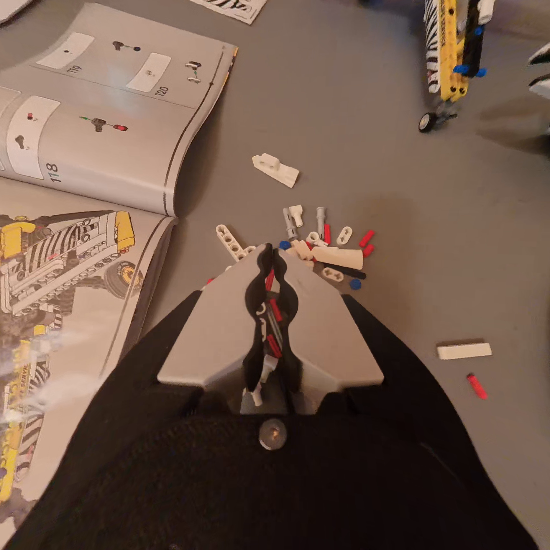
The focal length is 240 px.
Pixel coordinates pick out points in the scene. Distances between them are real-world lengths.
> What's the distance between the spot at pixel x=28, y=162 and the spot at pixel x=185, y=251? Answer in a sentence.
The spot at pixel x=185, y=251 lies at a distance from the spot at pixel x=28, y=162 of about 100 mm.
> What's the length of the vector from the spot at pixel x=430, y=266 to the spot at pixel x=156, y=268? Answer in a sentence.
The distance of the spot at pixel x=430, y=266 from the spot at pixel x=156, y=268 is about 198 mm.
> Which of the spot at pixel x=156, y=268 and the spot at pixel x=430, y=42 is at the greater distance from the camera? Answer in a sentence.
Of the spot at pixel x=156, y=268 and the spot at pixel x=430, y=42, the more distant from the viewpoint is the spot at pixel x=430, y=42.
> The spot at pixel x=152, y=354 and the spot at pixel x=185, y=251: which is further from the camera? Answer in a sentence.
As for the spot at pixel x=152, y=354 and the spot at pixel x=185, y=251, the farther away is the spot at pixel x=185, y=251.
